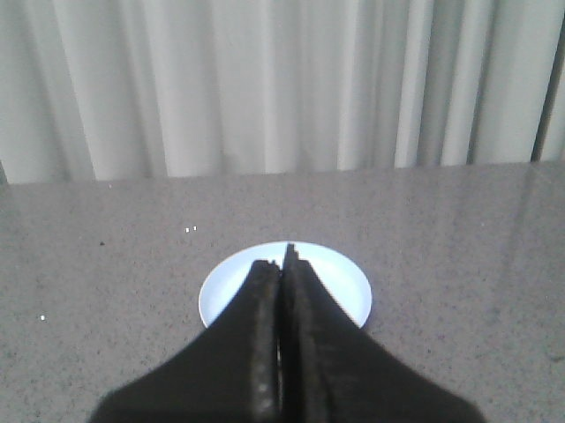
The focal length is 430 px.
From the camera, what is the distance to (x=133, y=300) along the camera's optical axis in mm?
503

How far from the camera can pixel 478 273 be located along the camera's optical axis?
20.28 inches

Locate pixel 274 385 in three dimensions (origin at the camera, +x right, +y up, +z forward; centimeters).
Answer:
(-0.1, -2.9, 6.6)

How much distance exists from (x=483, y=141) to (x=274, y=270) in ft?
2.598

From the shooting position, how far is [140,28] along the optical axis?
68.4 centimetres

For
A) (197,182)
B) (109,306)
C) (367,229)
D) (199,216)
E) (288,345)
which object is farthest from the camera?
(197,182)

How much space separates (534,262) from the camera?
530mm

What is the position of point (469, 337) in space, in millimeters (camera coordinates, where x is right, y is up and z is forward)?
(183, -144, 430)

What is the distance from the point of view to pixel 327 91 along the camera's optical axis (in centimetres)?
73.6

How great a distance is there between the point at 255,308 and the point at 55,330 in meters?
0.461

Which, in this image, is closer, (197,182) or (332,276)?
(332,276)

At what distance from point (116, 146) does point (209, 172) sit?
0.548 feet

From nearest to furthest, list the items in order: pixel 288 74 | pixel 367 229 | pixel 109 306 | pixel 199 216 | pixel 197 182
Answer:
pixel 109 306, pixel 367 229, pixel 199 216, pixel 288 74, pixel 197 182

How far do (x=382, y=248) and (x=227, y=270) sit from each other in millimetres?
205

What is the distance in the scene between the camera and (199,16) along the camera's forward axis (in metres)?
0.679

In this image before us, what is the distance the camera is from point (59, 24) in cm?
66.2

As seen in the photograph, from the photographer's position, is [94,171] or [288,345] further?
[94,171]

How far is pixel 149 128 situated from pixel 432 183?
0.498 m

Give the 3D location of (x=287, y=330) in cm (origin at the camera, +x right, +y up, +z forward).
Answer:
(0.1, -3.3, 10.2)

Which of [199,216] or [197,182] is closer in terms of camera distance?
[199,216]

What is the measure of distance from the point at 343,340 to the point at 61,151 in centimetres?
84.1

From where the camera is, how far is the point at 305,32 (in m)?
0.700

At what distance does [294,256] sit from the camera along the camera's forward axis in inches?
4.89
